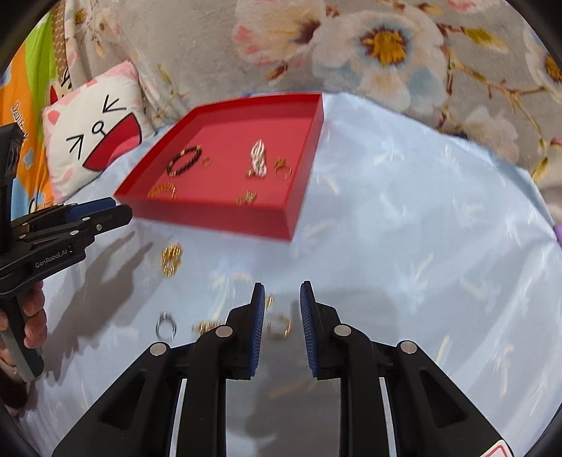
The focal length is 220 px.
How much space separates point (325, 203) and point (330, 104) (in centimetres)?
20.2

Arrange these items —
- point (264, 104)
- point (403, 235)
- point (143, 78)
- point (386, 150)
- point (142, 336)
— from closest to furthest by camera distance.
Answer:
point (142, 336)
point (403, 235)
point (386, 150)
point (264, 104)
point (143, 78)

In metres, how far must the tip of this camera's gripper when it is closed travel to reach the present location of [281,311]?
0.033

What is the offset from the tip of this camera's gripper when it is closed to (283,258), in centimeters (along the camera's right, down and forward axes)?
(0.0, -1.7, 5.8)

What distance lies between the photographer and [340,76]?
27.8 cm

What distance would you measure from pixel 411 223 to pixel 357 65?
0.258 m

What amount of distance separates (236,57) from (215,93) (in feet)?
0.366

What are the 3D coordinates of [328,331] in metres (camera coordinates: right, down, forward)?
(0.018, 0.037, 0.079)

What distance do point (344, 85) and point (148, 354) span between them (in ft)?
1.319

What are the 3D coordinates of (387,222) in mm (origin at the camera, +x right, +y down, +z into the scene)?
(102, -14, 194)

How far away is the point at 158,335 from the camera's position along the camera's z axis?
147mm

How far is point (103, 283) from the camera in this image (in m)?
0.186

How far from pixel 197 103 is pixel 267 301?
489 millimetres

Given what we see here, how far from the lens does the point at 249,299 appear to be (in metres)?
0.165

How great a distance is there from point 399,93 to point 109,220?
16.00 inches

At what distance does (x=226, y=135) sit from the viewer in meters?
0.335

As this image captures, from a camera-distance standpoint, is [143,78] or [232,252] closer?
[232,252]

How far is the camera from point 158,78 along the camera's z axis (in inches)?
14.78

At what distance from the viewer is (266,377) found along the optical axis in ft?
0.406

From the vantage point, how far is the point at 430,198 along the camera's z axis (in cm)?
19.5

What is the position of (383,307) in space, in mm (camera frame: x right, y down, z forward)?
(76, 53, 145)

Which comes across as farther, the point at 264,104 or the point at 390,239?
the point at 264,104

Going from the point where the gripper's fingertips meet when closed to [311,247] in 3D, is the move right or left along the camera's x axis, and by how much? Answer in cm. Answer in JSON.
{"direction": "right", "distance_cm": 2.4}

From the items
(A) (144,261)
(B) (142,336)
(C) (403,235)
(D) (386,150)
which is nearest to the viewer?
(B) (142,336)

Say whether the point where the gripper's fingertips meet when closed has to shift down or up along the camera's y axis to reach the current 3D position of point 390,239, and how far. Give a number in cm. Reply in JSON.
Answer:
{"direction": "up", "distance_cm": 3.4}

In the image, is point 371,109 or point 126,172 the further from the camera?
point 126,172

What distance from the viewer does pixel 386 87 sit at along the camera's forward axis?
0.254 metres
